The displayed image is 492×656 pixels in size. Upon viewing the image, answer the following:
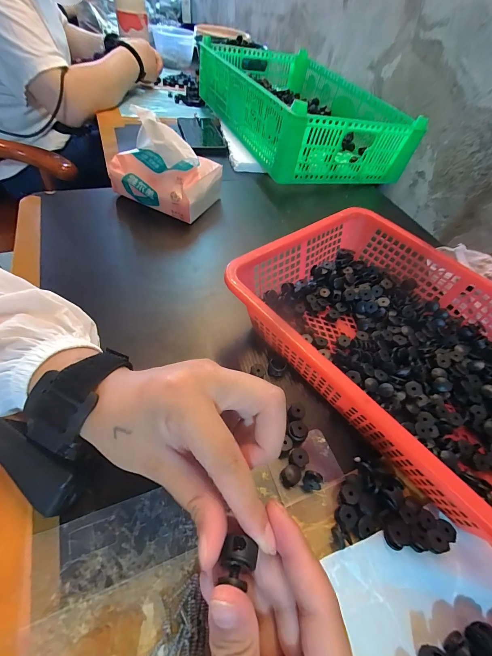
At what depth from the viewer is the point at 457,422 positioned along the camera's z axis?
0.826 feet

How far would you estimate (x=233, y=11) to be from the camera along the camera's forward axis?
1.030 meters

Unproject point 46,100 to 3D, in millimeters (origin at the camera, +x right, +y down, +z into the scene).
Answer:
(-408, -466, 576)

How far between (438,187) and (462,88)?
153 millimetres

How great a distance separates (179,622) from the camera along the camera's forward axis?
6.40 inches

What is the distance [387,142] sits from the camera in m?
0.502

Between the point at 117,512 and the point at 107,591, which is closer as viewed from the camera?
the point at 107,591

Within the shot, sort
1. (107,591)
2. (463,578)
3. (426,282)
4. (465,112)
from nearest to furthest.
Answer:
1. (107,591)
2. (463,578)
3. (426,282)
4. (465,112)

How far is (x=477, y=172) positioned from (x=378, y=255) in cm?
33.3

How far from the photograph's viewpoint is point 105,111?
59.9 cm

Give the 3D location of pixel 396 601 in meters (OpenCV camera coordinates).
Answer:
(0.097, 0.177, 0.182)

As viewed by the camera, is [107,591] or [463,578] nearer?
[107,591]

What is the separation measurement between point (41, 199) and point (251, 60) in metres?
0.656

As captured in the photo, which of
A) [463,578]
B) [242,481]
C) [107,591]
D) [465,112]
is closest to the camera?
[242,481]

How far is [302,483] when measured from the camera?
219 mm

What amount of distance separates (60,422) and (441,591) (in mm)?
267

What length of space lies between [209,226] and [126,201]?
129 millimetres

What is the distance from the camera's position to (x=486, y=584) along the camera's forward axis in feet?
0.619

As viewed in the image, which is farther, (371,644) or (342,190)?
(342,190)

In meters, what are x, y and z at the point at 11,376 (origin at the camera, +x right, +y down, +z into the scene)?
(-0.156, 0.032, 0.187)

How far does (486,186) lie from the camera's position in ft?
1.583

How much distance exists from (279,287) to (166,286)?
12.9 cm

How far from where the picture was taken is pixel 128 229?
1.284ft
